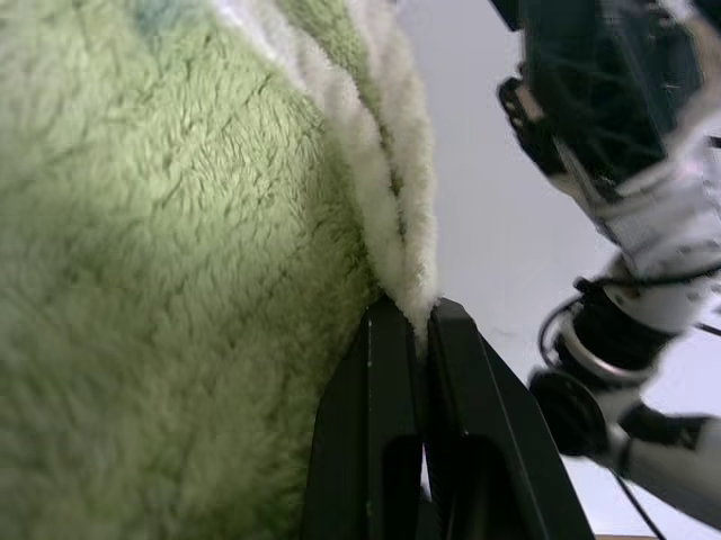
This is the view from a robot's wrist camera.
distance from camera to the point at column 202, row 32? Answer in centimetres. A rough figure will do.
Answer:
approx. 8 centimetres
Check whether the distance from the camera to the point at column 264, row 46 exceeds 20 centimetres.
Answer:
no
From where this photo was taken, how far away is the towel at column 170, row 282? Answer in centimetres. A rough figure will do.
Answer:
approx. 7 centimetres
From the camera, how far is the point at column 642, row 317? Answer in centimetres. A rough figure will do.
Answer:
approx. 25 centimetres
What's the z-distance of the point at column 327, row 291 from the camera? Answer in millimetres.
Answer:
approx. 89 millimetres
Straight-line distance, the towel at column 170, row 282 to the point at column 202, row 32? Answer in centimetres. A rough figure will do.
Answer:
approx. 5 centimetres
